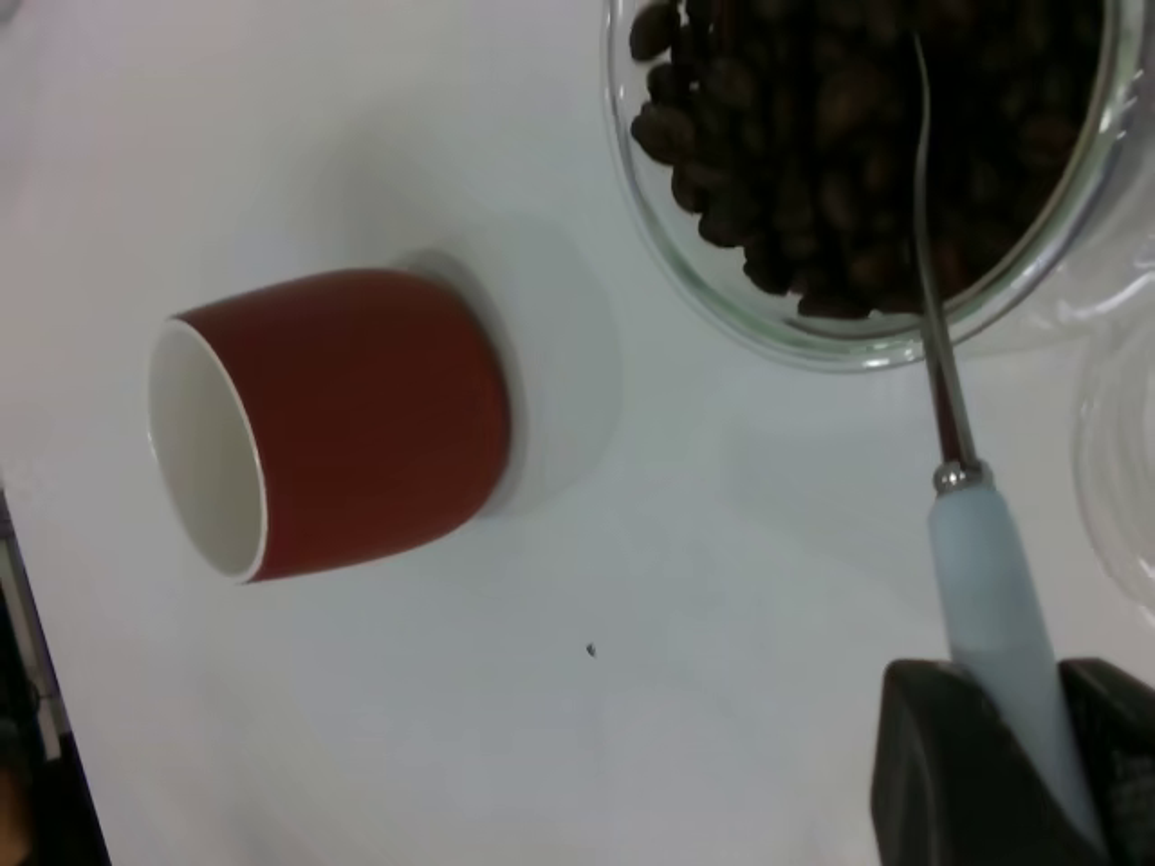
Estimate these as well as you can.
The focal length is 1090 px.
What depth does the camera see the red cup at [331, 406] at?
About 30.3cm
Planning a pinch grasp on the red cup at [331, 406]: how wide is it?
About 11.2cm
